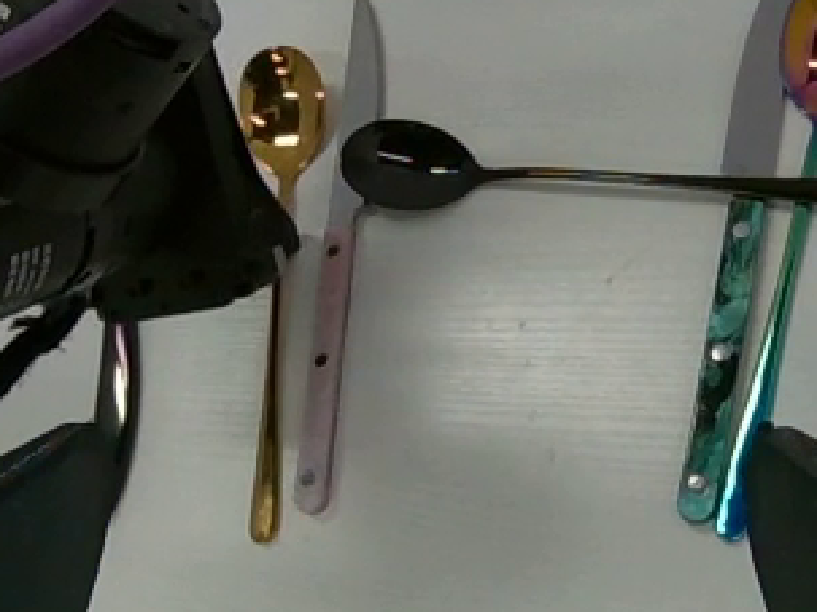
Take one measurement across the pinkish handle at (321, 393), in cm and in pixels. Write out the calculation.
Actual size ~ 11.2 cm
Edge pixels: (310, 513), (338, 232)
Apparent size = sqrt((338 - 310)**2 + (513 - 232)**2) = 282 px
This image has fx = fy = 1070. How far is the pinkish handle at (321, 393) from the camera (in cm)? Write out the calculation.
Distance = focal length * actual size / apparent size = 1070 * 11.2 / 282 = 42.5 cm
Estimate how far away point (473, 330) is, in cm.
39.6
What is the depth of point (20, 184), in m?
0.233
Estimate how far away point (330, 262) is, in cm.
42.2
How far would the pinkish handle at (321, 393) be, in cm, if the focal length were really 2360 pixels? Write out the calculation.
Distance = focal length * actual size / apparent size = 2360 * 11.2 / 282 = 93.7 cm
